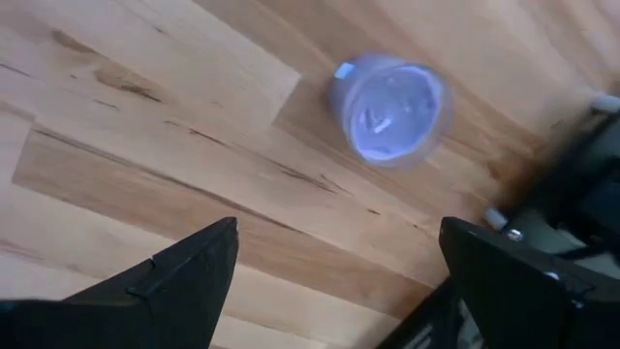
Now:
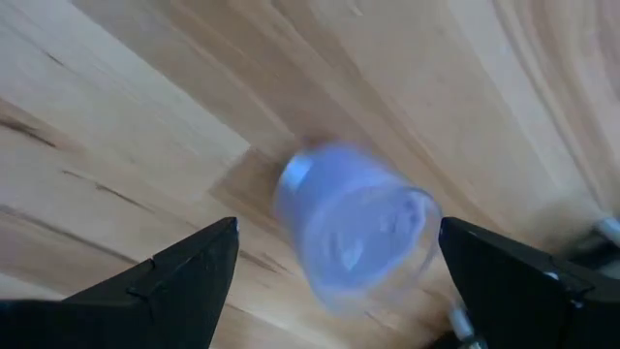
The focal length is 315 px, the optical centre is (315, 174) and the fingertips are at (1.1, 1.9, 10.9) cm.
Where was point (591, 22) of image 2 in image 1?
out of view
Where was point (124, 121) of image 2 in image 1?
[207, 71]
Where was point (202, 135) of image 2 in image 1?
[264, 73]
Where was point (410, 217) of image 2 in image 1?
[428, 103]
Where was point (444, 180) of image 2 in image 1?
[457, 84]
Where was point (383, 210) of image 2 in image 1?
[404, 93]
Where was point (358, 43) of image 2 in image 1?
out of view
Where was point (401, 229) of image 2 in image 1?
[422, 112]
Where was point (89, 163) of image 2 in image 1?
[184, 112]
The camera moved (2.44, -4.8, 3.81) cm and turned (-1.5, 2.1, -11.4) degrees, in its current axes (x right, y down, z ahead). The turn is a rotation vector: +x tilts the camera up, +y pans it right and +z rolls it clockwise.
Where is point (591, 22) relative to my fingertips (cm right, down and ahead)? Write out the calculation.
In image 1: out of view, so can't triangulate
Estimated depth ≈ 12.6 cm
Right of the camera ≈ 11.2 cm
Down from the camera ≈ -6.2 cm
Offset = (right, down, depth) - fingertips = (11.2, -6.2, 12.6) - (1.1, 1.9, 10.9) = (10.1, -8.1, 1.7) cm
Would closing now pinch that exact spot? no
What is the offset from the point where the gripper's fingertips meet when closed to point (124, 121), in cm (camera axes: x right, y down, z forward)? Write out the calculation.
In image 1: (207, 71)
Lens distortion: small
With the camera's turn undone = (207, 71) rotated by (1.5, -2.1, 11.4) degrees = (217, 40)
Shift in x = 217 - 124 = 93 px
Pixels from centre = 217 - 315 = -98 px
Depth = (focal length × move right - pixels from centre × move ahead) / shift = (315 × 2.44 - (-98) × 3.81) / 93 = (768.6 - (-373.38)) / 93 = 1141.98 / 93 = 12.3 cm
Right of the camera = (x - centre x) × depth / focal length = (124 - 315) × 12.3 / 315 = -7.5 cm
Down from the camera = (y - centre y) × depth / focal length = (121 - 174) × 12.3 / 315 = -2.1 cm
Offset = (right, down, depth) - fingertips = (-7.5, -2.1, 12.3) - (1.1, 1.9, 10.9) = (-8.6, -4.0, 1.4) cm
Would closing now pinch that exact spot? no
